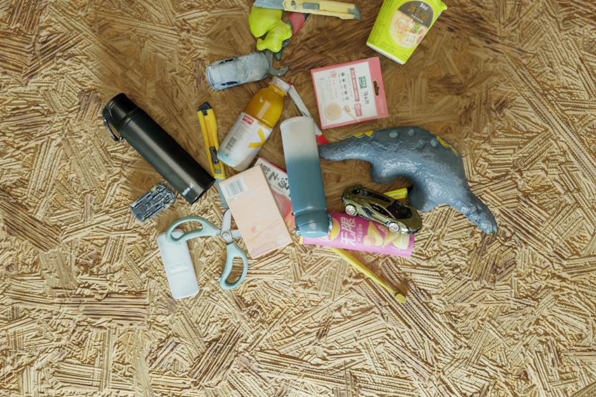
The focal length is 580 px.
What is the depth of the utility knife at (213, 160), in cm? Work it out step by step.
Edge pixels: (203, 103), (228, 207)
Actual size across the view ~ 20.9 cm
Size in the image = sqrt((228 - 203)**2 + (207 - 103)**2) = 107 px
Distance from the camera = focal length * actual size / size in the image = 580 * 20.9 / 107 = 113.3 cm
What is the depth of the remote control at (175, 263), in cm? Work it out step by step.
Edge pixels: (172, 230), (191, 296)
Actual size across the view ~ 13.5 cm
Size in the image = sqrt((191 - 172)**2 + (296 - 230)**2) = 69 px
Distance from the camera = focal length * actual size / size in the image = 580 * 13.5 / 69 = 113.5 cm
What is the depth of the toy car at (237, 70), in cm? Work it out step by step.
Edge pixels: (206, 78), (268, 62)
Actual size across the view ~ 12.1 cm
Size in the image = sqrt((268 - 206)**2 + (78 - 62)**2) = 64 px
Distance from the camera = focal length * actual size / size in the image = 580 * 12.1 / 64 = 109.7 cm
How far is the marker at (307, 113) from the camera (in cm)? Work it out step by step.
Edge pixels: (287, 83), (324, 143)
Actual size across the view ~ 13.4 cm
Size in the image = sqrt((324 - 287)**2 + (143 - 83)**2) = 70 px
Distance from the camera = focal length * actual size / size in the image = 580 * 13.4 / 70 = 111.0 cm
